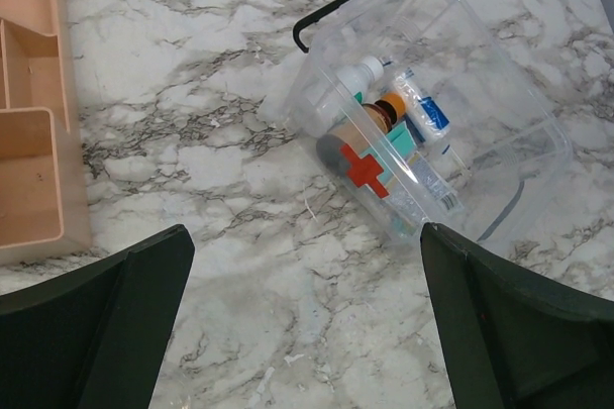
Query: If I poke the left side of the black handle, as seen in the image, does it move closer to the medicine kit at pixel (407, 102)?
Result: yes
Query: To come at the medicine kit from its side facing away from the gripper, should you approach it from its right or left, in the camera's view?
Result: right
